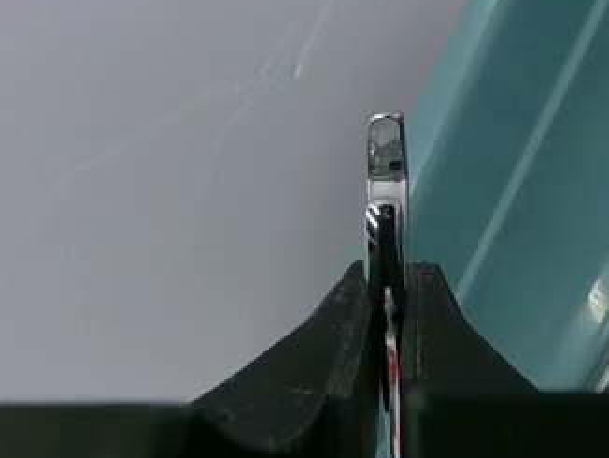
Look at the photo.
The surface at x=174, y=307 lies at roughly 13.2 in from the camera.
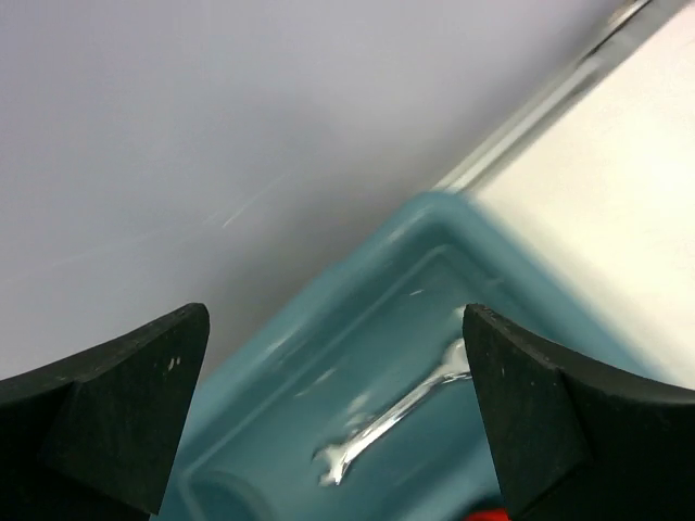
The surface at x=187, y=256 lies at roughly 9.5 in from the camera.
